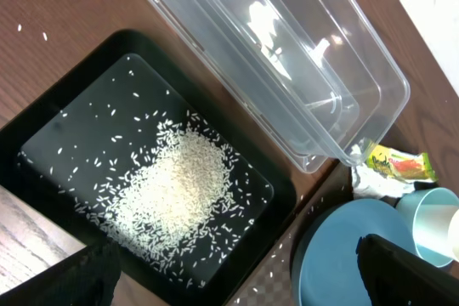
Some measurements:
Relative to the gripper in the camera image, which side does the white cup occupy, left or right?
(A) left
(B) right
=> (B)
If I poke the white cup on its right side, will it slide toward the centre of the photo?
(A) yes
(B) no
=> (A)
